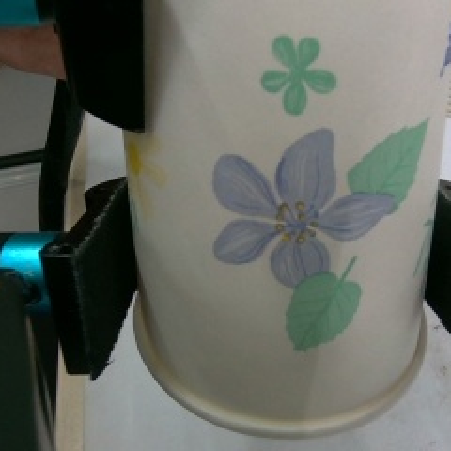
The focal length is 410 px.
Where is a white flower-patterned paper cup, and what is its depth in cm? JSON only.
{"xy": [282, 158], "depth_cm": 6.6}
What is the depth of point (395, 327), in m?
0.085
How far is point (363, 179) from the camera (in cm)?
6.9
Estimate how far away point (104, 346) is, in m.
0.085
